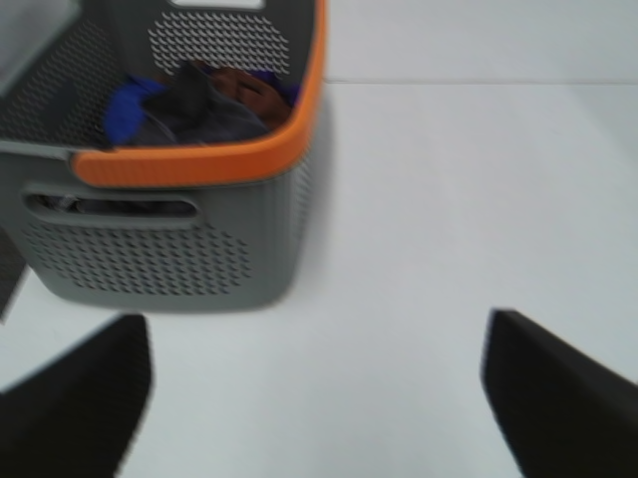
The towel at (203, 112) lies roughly 42.7 cm from the fingertips.
